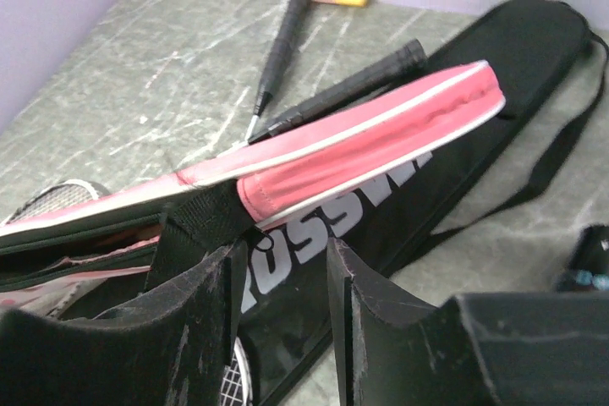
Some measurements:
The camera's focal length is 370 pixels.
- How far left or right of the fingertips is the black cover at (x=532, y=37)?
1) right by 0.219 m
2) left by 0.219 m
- 1
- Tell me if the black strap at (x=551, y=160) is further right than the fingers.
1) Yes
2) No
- 1
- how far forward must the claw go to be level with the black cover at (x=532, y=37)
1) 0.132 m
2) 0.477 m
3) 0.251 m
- 3
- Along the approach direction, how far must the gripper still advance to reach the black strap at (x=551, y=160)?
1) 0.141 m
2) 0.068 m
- 1
